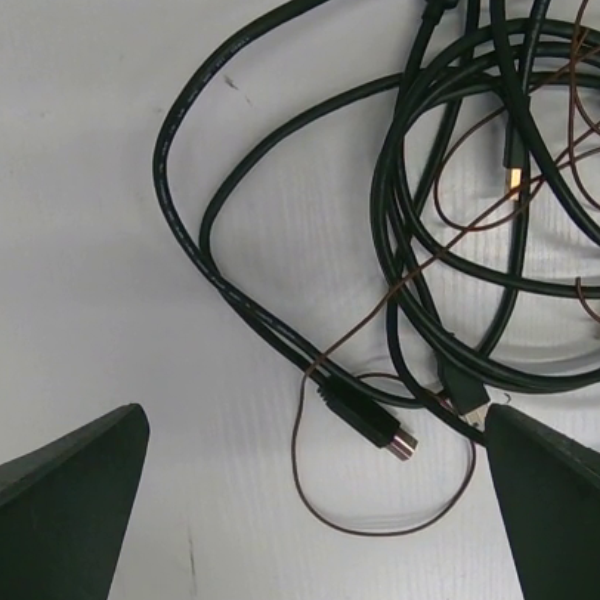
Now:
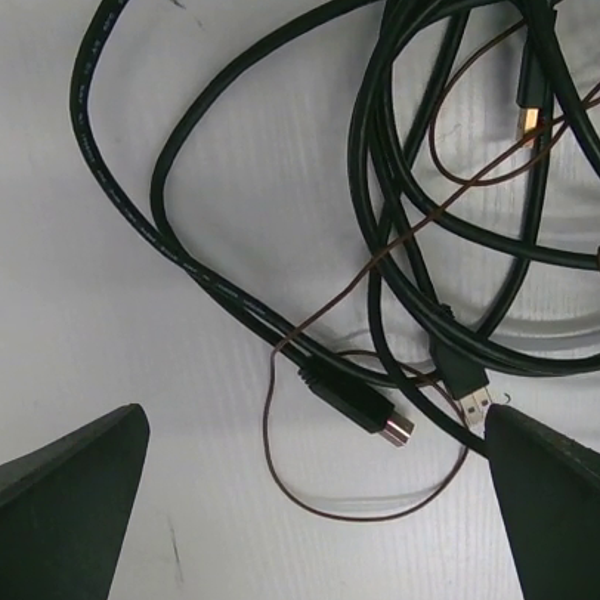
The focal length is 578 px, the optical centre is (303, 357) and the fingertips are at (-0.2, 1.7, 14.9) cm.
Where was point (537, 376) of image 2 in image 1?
[531, 392]
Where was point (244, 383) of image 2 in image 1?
[276, 406]
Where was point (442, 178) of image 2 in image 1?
[444, 225]
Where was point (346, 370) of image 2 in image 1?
[361, 389]
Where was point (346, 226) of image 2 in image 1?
[364, 267]
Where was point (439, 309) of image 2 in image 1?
[445, 332]
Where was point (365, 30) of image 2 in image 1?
[381, 112]
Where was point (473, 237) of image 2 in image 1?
[471, 271]
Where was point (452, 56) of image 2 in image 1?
[449, 133]
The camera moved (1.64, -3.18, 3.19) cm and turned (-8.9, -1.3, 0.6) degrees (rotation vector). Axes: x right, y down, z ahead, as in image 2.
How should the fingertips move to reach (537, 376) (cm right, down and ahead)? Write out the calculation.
Match in image 1: (531, 392)
Lens distortion: small
With the camera's turn undone = (531, 392) rotated by (8.9, 1.3, -0.6) degrees = (547, 299)
Disparity in y = 299 - 376 = -77 px
Pixels from centre = 299 - 357 = -58 px
Depth = (focal length * move down - pixels from centre * move ahead) / disparity = (578 * (-3.18) - (-58) * 3.19) / (-77) = (-1838.04 - (-185.02)) / (-77) = -1653.02 / (-77) = 21.5 cm
Right of the camera: about 8.9 cm
Down from the camera: about 0.7 cm
From the fingertips = (right, down, depth) - fingertips = (8.9, 0.7, 21.5) - (-0.2, 1.7, 14.9) = (9.1, -1.0, 6.6) cm
Between the fingers? no
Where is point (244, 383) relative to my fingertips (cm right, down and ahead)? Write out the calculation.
Match in image 1: (276, 406)
Lens distortion: small
With the camera's turn undone = (276, 406) rotated by (8.9, 1.3, -0.6) degrees = (289, 316)
Disparity in y = 316 - 383 = -67 px
Pixels from centre = 316 - 357 = -41 px
Depth = (focal length * move down - pixels from centre * move ahead) / disparity = (578 * (-3.18) - (-41) * 3.19) / (-67) = (-1838.04 - (-130.79)) / (-67) = -1707.25 / (-67) = 25.5 cm
Right of the camera = (x - centre x) * depth / focal length = (244 - 303) * 25.5 / 578 = -2.6 cm
Down from the camera = (y - centre y) * depth / focal length = (383 - 357) * 25.5 / 578 = 1.1 cm
From the fingertips = (right, down, depth) - fingertips = (-2.6, 1.1, 25.5) - (-0.2, 1.7, 14.9) = (-2.4, -0.6, 10.6) cm
Between the fingers? no
